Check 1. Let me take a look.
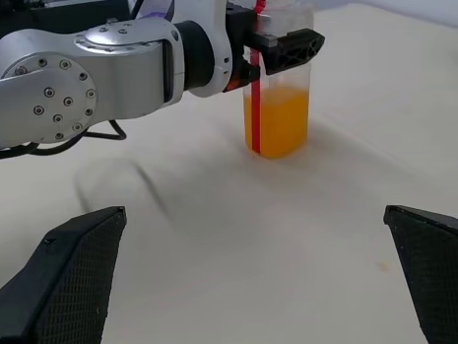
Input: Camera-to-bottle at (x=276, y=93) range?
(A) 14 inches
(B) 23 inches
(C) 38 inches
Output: (A)
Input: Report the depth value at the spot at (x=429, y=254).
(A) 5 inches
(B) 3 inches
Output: (B)
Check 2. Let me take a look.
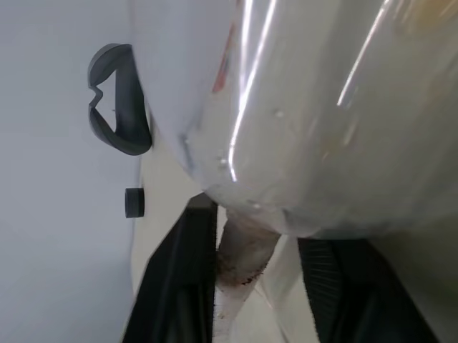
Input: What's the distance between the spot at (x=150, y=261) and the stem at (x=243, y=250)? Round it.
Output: 1 inch
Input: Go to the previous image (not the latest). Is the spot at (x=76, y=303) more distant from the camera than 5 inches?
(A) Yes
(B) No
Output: (B)
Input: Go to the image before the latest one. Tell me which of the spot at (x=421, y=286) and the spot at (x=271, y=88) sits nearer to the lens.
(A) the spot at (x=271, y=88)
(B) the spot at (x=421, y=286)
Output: (B)
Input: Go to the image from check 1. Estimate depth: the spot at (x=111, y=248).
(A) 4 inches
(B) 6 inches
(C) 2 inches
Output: (A)
